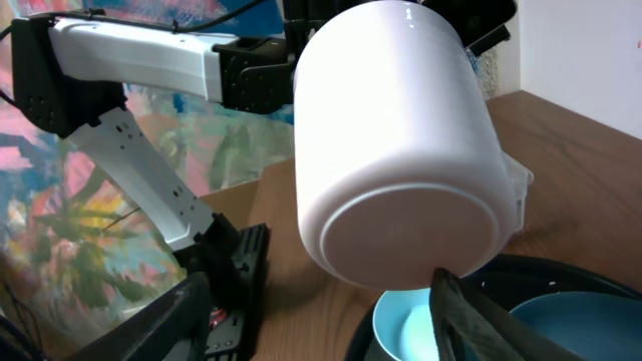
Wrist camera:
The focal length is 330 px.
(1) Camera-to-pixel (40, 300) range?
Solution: ~1.35 metres
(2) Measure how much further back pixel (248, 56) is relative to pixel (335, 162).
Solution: ~0.20 metres
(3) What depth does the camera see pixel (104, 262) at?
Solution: ~1.29 metres
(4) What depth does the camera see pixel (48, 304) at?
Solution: ~1.37 metres
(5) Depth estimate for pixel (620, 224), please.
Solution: ~0.45 metres
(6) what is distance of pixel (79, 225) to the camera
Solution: ~1.20 metres
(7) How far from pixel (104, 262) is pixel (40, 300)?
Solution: ~0.37 metres
